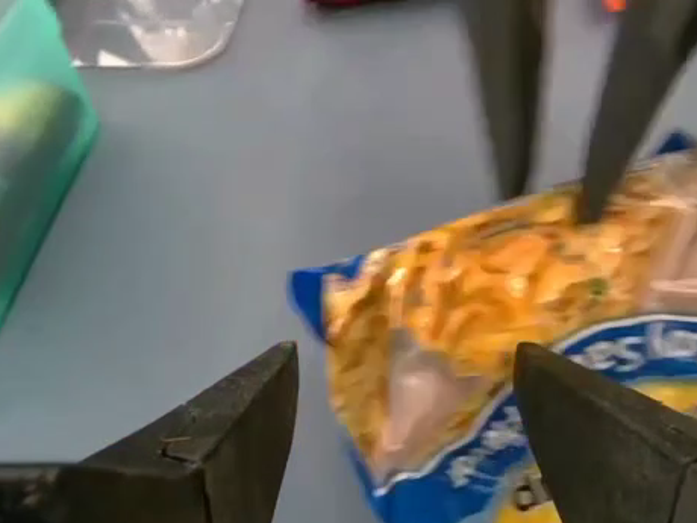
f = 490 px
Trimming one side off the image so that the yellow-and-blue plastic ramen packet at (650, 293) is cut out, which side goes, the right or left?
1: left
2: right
2: right
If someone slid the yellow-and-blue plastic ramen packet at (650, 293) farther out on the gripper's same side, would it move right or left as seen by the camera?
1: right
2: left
1: right
